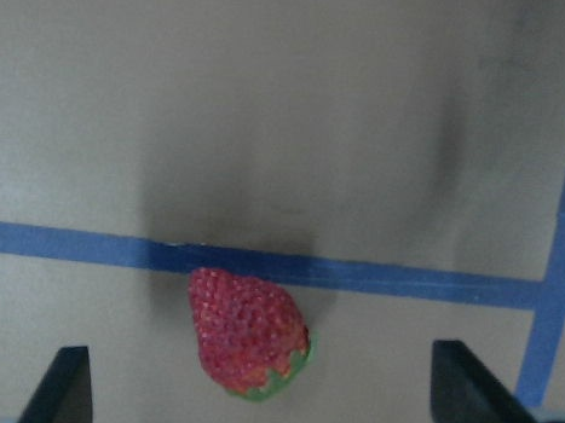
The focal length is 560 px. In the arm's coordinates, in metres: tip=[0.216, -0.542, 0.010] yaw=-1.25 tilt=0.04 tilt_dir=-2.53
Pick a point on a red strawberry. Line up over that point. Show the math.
Red strawberry: at (249, 323)
Spot straight below the gripper: (257, 357)
Offset right in the picture ≈ -0.003 m
Offset up in the picture ≈ 0.016 m
Picture right, in the arm's axes = (cos(yaw), sin(yaw)) = (cos(-1.25), sin(-1.25)) = (0.315, -0.949)
Picture up, in the arm's axes = (-sin(yaw), cos(yaw)) = (0.949, 0.315)
Move = offset right * picture right + offset up * picture up = -0.003 * (0.315, -0.949) + 0.016 * (0.949, 0.315) = (0.014, 0.008) m
Goal = tip + move = (0.216, -0.542) + (0.014, 0.008) = (0.230, -0.534) m
Length of the move = sqrt(0.014^2 + 0.008^2) = 0.016 m
Lined up before moving (within 0.02 m)? 0.016 < 0.02, so yes
